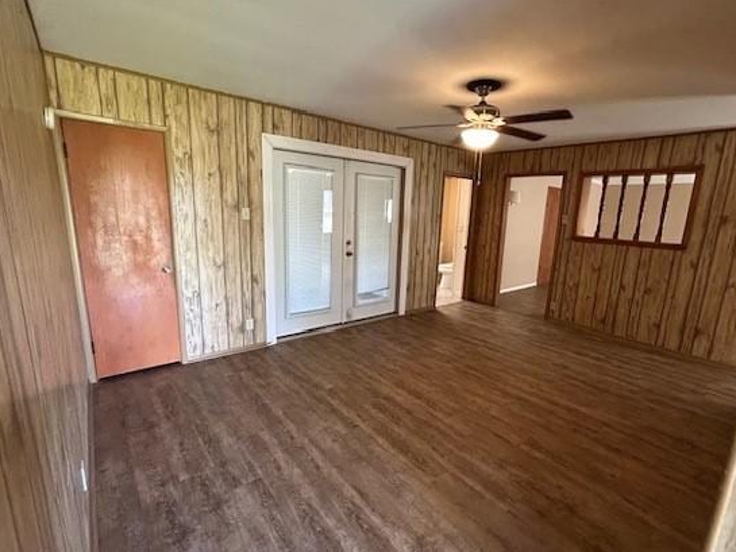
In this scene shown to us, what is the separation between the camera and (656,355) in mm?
3934

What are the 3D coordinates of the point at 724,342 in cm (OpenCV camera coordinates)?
(372, 69, 361)

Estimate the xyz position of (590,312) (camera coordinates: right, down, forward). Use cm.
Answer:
(292, 48, 459)

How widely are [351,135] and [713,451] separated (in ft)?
13.6

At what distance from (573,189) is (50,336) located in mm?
5285

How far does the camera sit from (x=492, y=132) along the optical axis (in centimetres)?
272

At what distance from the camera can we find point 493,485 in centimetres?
196

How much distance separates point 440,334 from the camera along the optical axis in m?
4.37

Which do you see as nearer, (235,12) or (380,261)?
(235,12)

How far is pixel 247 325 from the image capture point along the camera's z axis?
367 centimetres

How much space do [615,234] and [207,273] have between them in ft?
15.3

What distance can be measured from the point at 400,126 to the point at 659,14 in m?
2.70

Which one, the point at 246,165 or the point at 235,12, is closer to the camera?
the point at 235,12

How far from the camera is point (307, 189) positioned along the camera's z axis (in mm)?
3886

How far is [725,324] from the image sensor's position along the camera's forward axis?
141 inches

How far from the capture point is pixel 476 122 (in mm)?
2713

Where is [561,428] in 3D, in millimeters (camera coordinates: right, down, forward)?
(1363, 1074, 2482)

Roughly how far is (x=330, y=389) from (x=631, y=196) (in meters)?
5.55

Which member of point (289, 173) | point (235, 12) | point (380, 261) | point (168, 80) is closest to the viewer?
point (235, 12)

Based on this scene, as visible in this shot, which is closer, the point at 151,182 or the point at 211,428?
the point at 211,428

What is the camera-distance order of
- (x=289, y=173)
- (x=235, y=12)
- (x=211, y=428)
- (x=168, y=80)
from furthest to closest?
(x=289, y=173) > (x=168, y=80) > (x=211, y=428) > (x=235, y=12)

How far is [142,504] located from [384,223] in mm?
3666

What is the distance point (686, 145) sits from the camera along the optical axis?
374 cm
